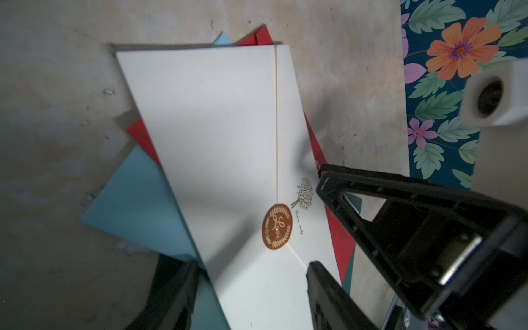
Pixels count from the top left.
How far vertically does the red envelope at (261, 36) sit from the gripper's forward line, in the gripper's own frame, in inches? Tell me briefly.

Looks like 4.1 inches up.

Is the arm lined up on the orange round sticker, give or take 2 inches? (yes/no)

yes

Approach-axis distance from fingertips to the red envelope at (261, 36), please. (in inches) Tell me briefly.

3.3 inches from the fingertips.

